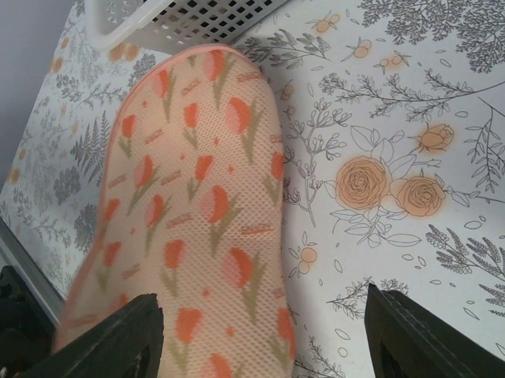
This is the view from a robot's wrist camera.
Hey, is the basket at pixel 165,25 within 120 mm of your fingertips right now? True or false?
False
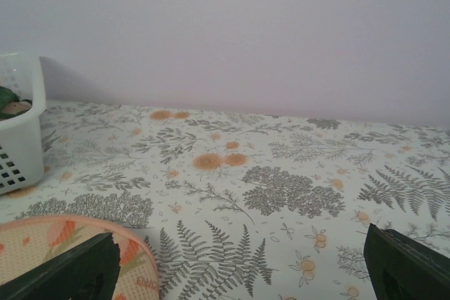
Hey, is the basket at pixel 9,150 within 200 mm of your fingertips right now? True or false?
False
